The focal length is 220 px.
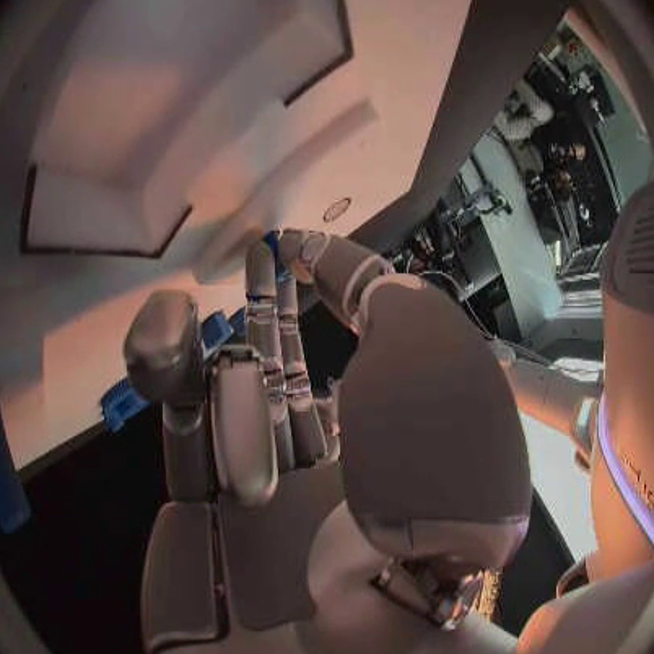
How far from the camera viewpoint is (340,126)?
7.8 cm

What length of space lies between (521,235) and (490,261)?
1580 mm

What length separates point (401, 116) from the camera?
0.094 m

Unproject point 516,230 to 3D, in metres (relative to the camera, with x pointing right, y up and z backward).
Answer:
(2.331, 0.985, -2.007)

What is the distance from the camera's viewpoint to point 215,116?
0.035 m

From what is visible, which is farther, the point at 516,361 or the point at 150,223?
the point at 516,361

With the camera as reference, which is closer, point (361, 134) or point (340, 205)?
point (361, 134)

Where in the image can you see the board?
[269,145]

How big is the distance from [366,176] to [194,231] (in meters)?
0.108

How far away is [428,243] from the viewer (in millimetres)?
585

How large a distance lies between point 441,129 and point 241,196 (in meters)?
0.155

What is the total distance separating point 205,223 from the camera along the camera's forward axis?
84 mm

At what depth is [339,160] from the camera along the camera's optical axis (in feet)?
0.316

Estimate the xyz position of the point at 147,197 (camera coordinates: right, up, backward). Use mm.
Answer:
(-41, 24, -37)

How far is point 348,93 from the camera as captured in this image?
6.6 centimetres

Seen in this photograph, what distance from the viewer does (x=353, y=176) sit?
121 millimetres

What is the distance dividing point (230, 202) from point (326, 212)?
0.075 m

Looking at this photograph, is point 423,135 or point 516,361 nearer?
point 423,135
